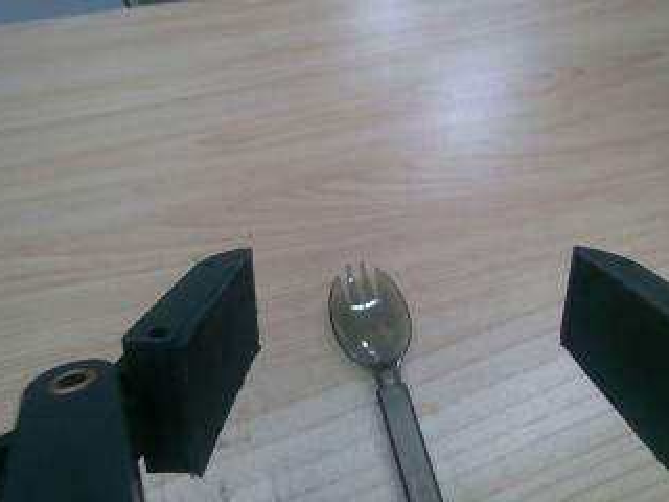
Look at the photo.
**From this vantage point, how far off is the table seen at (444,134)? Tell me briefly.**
The depth of the table seen at (444,134) is 260 mm.

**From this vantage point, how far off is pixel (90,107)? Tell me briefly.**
The depth of pixel (90,107) is 285 mm.

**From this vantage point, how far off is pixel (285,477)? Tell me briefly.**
The depth of pixel (285,477) is 154 mm.

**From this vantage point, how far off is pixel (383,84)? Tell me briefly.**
The depth of pixel (383,84) is 291 mm.

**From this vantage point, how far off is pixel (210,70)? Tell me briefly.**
The depth of pixel (210,70) is 307 mm.

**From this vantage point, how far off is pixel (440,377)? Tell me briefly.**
The depth of pixel (440,377) is 173 mm.

